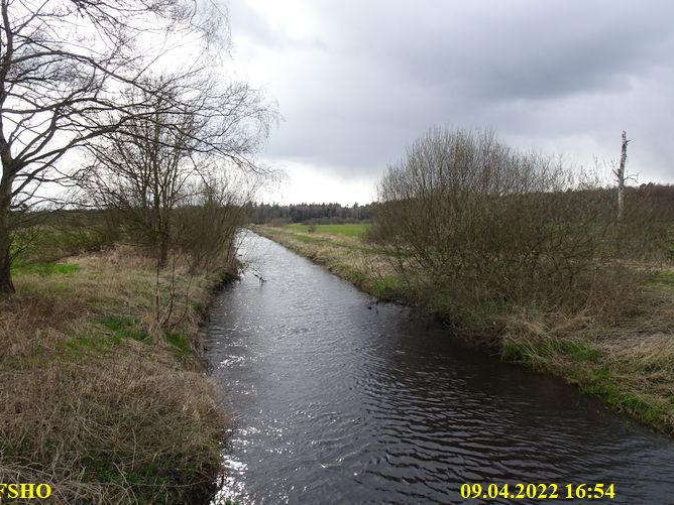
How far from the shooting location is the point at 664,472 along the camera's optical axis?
579cm

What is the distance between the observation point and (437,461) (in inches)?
234

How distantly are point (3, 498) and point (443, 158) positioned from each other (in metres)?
15.0

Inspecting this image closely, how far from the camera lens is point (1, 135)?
849cm

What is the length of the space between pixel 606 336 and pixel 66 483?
10.6 metres

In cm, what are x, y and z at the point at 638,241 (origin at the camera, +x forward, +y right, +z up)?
(1119, 785, 29)

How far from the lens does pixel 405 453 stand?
6.11 metres

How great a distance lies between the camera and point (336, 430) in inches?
264

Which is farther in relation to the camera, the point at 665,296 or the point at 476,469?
the point at 665,296

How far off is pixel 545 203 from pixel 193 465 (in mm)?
10635

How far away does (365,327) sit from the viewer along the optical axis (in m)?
13.1

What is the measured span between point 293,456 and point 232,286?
16291 mm

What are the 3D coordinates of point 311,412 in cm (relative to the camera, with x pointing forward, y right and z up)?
(729, -46, -282)

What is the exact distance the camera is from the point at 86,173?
8639 millimetres

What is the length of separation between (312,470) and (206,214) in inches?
631

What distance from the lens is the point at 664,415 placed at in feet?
22.9

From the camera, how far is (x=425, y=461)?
19.5 ft

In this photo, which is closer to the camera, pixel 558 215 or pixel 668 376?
pixel 668 376

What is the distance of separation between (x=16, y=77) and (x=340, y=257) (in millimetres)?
23134

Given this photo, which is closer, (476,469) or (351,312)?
(476,469)

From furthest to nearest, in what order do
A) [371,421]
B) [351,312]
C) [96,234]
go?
[96,234] → [351,312] → [371,421]

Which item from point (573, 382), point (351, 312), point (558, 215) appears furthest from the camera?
point (351, 312)

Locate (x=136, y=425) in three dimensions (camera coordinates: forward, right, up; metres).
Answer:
(4.86, -2.39, -2.07)
